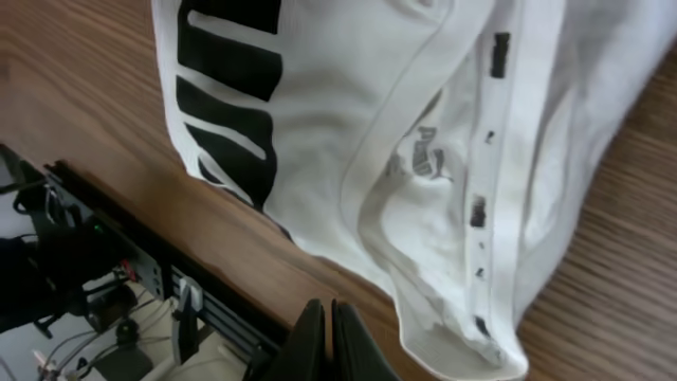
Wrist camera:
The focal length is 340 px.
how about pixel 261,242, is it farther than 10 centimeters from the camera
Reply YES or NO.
YES
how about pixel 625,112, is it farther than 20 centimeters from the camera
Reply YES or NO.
NO
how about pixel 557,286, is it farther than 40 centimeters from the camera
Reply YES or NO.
NO
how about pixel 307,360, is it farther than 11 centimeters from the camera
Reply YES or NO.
NO
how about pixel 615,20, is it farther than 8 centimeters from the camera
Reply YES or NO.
YES
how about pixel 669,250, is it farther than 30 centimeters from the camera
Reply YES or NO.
NO
